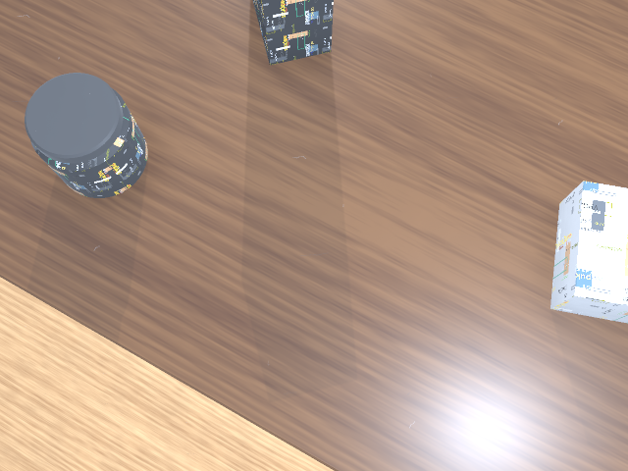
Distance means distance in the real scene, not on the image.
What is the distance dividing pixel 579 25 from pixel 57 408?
1.26 m

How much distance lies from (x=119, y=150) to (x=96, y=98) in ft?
0.15

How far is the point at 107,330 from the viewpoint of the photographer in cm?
61.0

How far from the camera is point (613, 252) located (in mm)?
568

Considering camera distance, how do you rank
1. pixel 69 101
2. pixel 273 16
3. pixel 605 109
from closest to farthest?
pixel 69 101 < pixel 273 16 < pixel 605 109

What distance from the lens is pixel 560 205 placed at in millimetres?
640

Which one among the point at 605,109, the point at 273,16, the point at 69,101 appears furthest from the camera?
the point at 605,109

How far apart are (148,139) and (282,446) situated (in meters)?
0.94

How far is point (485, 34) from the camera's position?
698mm

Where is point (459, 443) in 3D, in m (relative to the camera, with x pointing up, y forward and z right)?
(-0.178, 0.583, 0.125)

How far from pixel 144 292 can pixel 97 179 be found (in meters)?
0.11

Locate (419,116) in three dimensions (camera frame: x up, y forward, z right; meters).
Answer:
(0.118, 0.672, 0.105)

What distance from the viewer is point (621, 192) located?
58.4cm

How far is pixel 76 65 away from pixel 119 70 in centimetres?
4.5

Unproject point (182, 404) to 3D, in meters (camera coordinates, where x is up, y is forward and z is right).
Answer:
(-0.362, 1.449, -0.282)

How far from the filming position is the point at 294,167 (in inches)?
25.82

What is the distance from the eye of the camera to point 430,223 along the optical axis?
2.099 ft

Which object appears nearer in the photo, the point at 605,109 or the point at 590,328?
the point at 590,328

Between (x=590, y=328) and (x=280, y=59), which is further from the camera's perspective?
(x=280, y=59)

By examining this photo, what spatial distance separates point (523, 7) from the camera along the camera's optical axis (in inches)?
27.87

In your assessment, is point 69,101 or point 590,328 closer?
point 69,101

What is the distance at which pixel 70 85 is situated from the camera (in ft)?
1.89

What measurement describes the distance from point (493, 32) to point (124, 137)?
0.39 meters
